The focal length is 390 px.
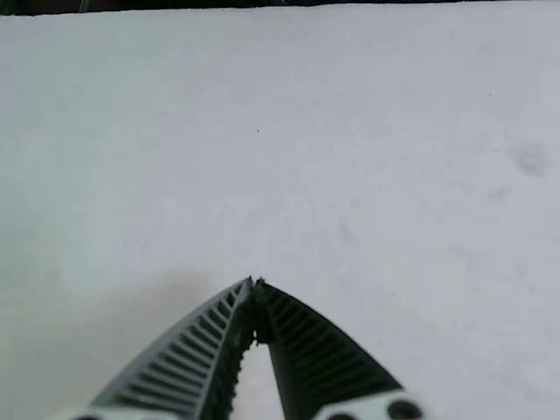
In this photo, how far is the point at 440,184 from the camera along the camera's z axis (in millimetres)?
184

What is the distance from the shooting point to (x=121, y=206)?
0.566 feet

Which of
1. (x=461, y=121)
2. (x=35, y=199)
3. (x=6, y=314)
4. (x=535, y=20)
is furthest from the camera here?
(x=535, y=20)

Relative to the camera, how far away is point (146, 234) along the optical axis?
0.167m

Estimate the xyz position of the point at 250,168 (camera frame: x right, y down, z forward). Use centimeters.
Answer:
(-1.4, -1.9, 18.4)

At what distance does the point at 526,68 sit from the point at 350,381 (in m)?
0.213

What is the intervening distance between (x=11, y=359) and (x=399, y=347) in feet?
0.466

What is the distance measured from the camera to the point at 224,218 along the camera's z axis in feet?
0.566

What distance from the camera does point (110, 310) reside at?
15.2 cm

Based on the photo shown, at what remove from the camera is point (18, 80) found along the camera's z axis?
201 mm

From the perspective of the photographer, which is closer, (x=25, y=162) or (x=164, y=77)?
(x=25, y=162)

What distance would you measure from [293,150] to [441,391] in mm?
117

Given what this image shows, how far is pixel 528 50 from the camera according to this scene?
0.741 feet

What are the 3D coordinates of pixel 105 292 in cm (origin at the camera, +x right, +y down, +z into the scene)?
(-6.8, 3.2, 15.5)

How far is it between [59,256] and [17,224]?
24 mm

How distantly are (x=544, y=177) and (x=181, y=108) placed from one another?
0.587 ft

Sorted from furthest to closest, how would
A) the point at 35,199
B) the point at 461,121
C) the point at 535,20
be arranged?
the point at 535,20, the point at 461,121, the point at 35,199

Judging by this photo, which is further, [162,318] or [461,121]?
[461,121]

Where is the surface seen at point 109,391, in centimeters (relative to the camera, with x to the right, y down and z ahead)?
(-3.5, 3.8, 8.2)

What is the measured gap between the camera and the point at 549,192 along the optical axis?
18.5 centimetres

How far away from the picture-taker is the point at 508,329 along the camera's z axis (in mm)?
156

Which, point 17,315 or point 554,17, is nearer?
point 17,315

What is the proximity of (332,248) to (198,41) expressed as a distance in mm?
139
